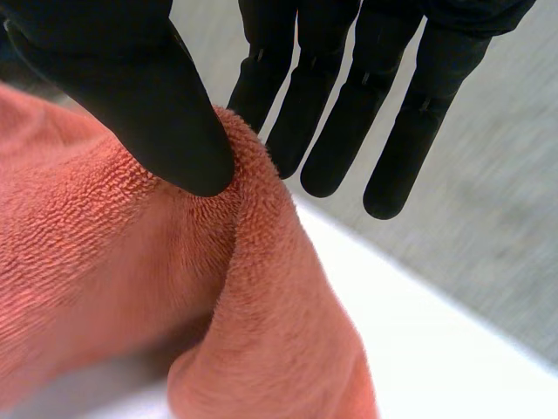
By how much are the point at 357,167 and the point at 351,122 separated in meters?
0.464

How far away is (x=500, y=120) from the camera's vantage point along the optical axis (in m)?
0.461

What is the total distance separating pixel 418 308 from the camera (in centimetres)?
46.1

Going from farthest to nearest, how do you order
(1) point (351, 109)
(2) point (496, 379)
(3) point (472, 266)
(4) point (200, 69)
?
(4) point (200, 69) > (3) point (472, 266) > (2) point (496, 379) > (1) point (351, 109)

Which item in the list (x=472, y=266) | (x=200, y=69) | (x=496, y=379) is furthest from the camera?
(x=200, y=69)

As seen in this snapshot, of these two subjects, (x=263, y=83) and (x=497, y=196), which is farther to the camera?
(x=497, y=196)

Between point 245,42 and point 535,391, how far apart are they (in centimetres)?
69.1

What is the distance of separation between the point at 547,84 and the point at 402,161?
45.1 centimetres

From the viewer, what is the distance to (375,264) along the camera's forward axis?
1.728ft

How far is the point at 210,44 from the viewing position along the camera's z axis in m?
0.697

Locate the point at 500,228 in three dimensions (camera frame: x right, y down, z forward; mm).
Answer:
(320, 31, 485)

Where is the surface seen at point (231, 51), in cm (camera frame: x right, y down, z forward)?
(-8.7, -30.3, 67.2)

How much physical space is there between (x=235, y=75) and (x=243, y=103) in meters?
0.589

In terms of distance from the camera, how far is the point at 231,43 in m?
0.668

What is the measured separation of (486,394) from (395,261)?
0.793 feet

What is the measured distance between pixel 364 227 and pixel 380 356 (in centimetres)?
27.5

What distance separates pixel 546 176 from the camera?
44.7cm

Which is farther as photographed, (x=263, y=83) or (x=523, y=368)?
(x=523, y=368)

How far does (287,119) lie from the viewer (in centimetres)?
13.3

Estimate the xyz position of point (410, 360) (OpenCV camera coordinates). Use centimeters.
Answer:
(14.1, 16.2, 35.9)

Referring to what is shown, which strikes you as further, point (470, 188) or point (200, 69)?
point (200, 69)

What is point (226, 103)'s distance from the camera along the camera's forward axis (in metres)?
0.701

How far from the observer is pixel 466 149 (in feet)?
1.605
